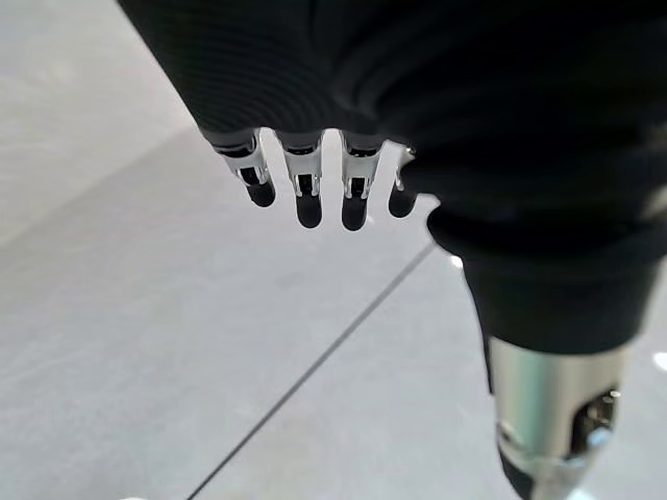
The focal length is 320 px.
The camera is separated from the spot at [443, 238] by 0.062 metres.
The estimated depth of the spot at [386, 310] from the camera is 0.548 metres.
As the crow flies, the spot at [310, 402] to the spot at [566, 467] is 0.429 metres.
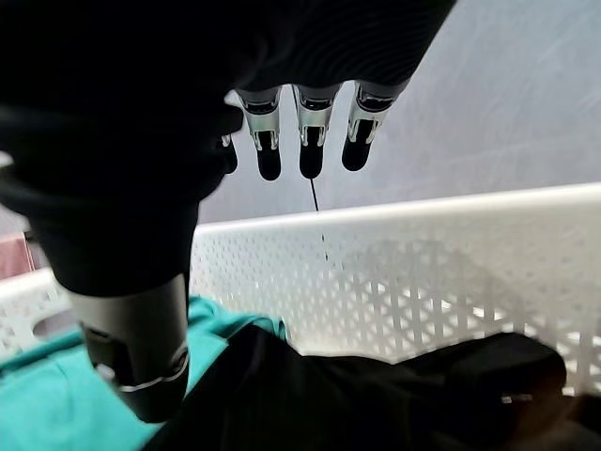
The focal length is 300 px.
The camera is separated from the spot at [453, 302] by 0.193 metres.
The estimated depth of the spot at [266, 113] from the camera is 0.141 metres.
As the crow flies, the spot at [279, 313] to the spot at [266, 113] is 0.202 metres.
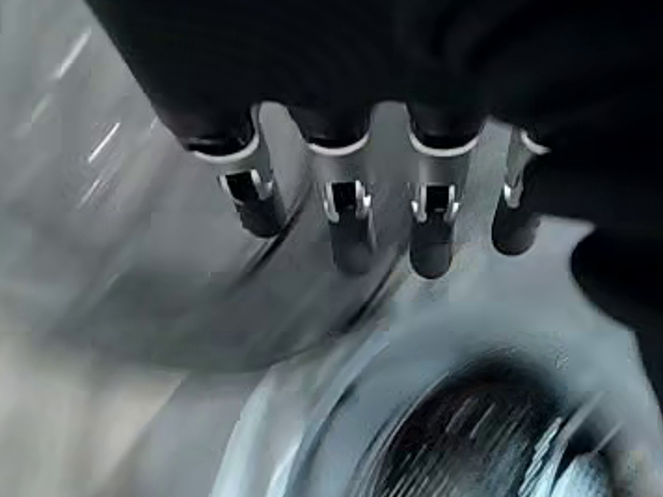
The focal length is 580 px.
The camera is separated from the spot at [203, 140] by 0.129 metres.
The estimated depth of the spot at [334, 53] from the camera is 0.079 metres.
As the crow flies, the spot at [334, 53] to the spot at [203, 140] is 0.056 metres.
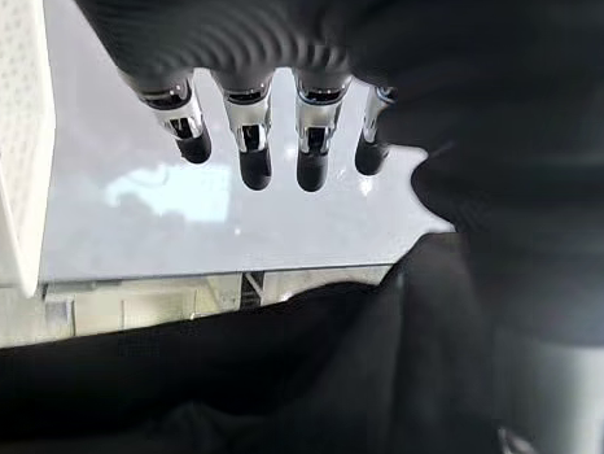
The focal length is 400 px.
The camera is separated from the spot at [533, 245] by 0.070 metres.
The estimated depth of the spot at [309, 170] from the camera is 0.196 metres.
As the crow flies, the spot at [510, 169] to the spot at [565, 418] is 0.074 metres.
